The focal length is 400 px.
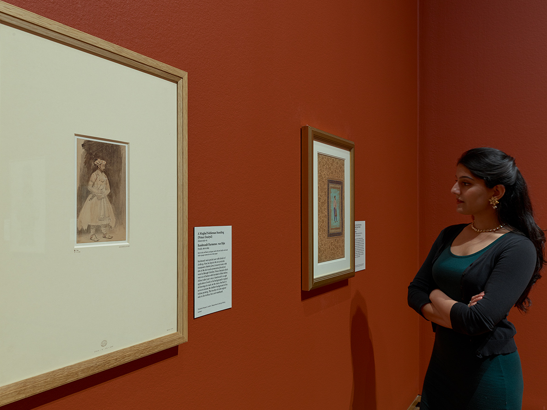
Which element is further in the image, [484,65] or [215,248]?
[484,65]

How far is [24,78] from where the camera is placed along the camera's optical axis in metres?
0.84

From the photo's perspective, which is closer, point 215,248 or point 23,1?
point 23,1

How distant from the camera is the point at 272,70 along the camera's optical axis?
168 centimetres

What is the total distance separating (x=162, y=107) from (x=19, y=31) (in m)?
0.39

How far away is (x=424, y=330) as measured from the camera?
346cm

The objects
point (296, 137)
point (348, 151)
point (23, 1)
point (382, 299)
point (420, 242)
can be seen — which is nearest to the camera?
point (23, 1)

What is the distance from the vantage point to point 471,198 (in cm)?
195

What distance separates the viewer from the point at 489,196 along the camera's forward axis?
194 cm

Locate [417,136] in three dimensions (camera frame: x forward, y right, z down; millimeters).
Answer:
(3502, 1269, -604)

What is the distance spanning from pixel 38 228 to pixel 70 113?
28 cm

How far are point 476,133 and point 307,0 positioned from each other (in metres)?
2.02

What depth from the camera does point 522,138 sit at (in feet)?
10.1

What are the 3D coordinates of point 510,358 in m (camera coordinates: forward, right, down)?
(1.85, 1.10, 0.72)

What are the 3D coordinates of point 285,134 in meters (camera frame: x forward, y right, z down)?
(1.76, 0.05, -0.31)

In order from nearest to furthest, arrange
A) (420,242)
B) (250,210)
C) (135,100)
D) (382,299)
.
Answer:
1. (135,100)
2. (250,210)
3. (382,299)
4. (420,242)

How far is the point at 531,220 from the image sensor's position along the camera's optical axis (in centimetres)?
191

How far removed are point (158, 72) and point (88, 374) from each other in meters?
0.82

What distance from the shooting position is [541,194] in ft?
9.88

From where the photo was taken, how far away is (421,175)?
351 centimetres

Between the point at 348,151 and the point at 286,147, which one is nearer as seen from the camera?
the point at 286,147

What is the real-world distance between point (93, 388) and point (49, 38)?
0.84m

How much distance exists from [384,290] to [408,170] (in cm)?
105
